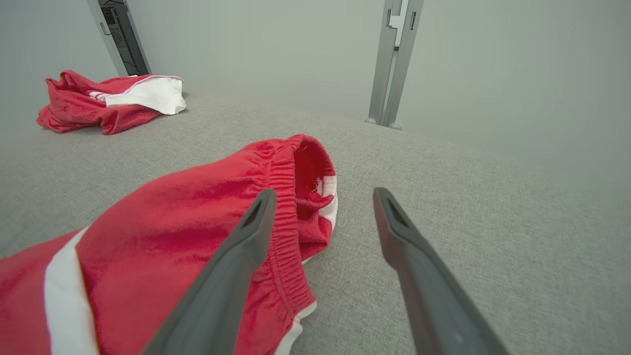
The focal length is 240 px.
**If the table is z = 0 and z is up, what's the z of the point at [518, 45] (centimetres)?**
8.8 cm

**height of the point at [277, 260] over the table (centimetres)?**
5.8 cm

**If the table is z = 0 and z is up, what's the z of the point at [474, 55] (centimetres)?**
5.9 cm

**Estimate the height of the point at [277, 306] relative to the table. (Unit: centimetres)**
4.1 cm

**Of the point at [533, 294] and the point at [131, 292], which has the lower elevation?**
the point at [533, 294]

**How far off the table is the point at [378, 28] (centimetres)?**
9.1 cm

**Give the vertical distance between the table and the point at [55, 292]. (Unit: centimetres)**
5.2 cm

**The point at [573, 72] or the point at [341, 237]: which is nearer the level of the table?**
the point at [341, 237]

